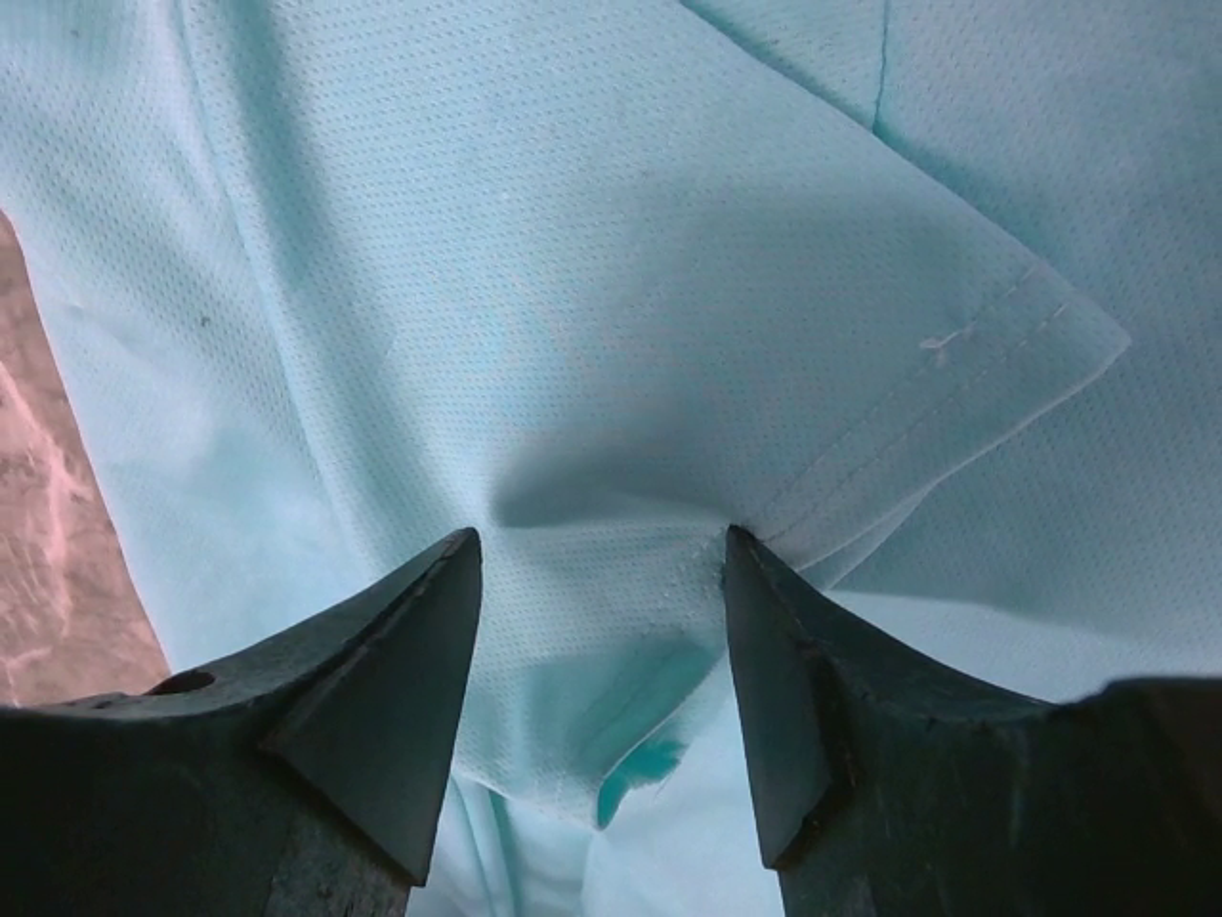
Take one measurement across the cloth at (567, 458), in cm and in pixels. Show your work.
Real size ≈ 22.2 cm
Opposite edges: (92, 458), (1175, 458)
Apparent size = 1175 − 92 = 1083 px
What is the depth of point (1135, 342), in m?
0.12
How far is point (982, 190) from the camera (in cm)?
11.2
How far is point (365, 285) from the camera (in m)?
0.14
